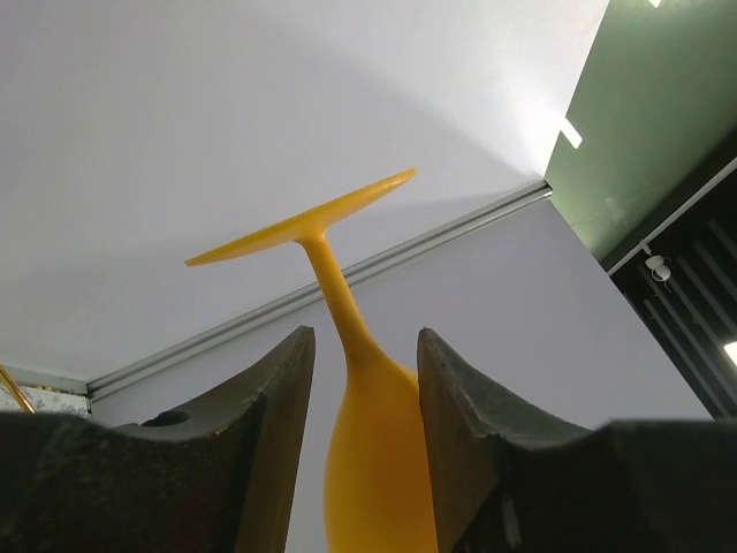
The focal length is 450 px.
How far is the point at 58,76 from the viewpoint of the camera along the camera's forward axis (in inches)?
12.97

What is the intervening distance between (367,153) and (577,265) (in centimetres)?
49.1

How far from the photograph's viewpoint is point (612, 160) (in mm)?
1629

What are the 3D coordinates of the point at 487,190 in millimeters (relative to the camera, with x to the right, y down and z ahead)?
(219, -174, 844)

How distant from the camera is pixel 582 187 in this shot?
1736mm

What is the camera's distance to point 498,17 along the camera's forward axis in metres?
0.486

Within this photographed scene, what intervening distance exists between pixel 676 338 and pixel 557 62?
265.2cm

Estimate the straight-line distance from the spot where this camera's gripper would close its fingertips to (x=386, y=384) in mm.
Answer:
20

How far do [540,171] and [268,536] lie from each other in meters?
0.897

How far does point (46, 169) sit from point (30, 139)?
3.6cm

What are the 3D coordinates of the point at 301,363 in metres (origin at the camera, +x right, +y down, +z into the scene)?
(-0.019, 0.022, 0.124)

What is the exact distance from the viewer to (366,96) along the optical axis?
1.622ft

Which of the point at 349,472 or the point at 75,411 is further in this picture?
the point at 75,411

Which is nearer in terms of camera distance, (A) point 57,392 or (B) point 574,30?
(B) point 574,30

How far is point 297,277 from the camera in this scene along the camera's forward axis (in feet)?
2.635

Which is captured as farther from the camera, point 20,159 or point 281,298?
point 281,298

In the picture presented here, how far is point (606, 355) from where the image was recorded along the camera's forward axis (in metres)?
0.778

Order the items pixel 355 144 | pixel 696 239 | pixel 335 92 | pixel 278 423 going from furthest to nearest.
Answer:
pixel 696 239 → pixel 355 144 → pixel 335 92 → pixel 278 423

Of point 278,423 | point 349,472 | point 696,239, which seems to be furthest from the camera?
point 696,239

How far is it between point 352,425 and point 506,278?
0.742m

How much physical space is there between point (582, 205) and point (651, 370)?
129.8cm

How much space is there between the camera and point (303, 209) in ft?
2.052

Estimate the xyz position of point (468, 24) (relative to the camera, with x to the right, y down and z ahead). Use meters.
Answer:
(0.103, -0.275, 0.474)

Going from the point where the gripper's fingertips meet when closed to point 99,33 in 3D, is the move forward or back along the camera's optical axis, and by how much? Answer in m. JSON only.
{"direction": "forward", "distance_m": 0.167}

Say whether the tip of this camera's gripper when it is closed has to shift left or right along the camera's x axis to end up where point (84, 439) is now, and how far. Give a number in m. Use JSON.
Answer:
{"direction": "left", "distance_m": 0.020}

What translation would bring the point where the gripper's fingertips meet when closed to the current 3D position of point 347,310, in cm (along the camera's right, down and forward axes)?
(-0.4, -0.9, 0.4)

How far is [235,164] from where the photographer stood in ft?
1.602
